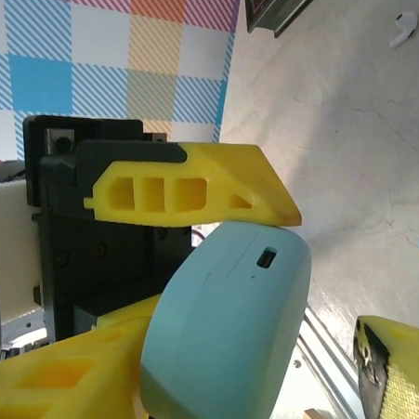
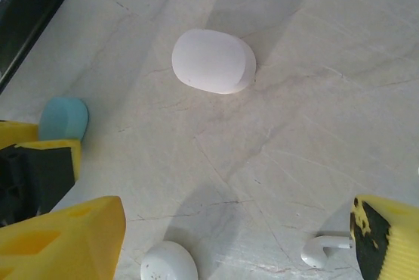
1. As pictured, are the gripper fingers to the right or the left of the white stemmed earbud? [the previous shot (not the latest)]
Left.
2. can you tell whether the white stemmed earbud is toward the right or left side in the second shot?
Right.
